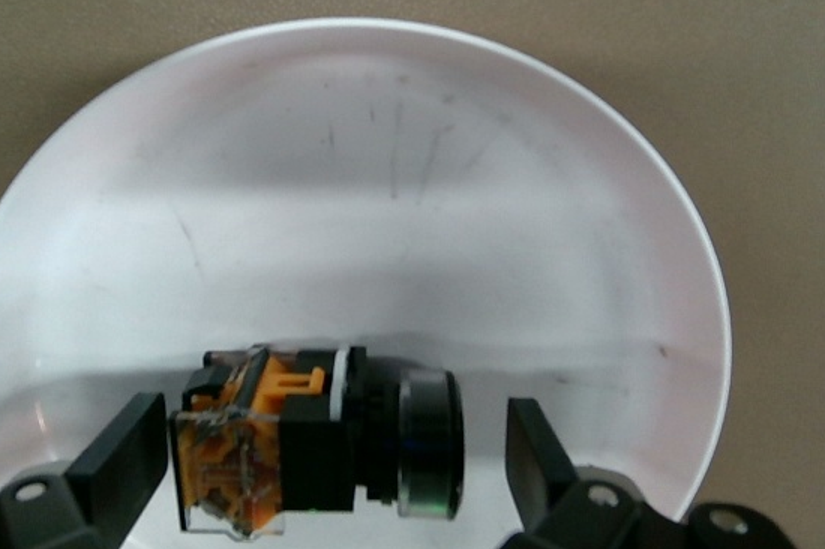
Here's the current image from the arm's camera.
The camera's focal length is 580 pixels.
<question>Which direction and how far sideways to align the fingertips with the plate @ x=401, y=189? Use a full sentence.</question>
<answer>The sideways correction needed to align the end effector with the plate @ x=401, y=189 is 0.016 meters to the right.</answer>
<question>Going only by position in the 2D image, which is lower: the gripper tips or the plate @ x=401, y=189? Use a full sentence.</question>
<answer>The gripper tips are lower in the 2D image.</answer>
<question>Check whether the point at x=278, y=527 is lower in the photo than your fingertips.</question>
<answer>Yes.</answer>
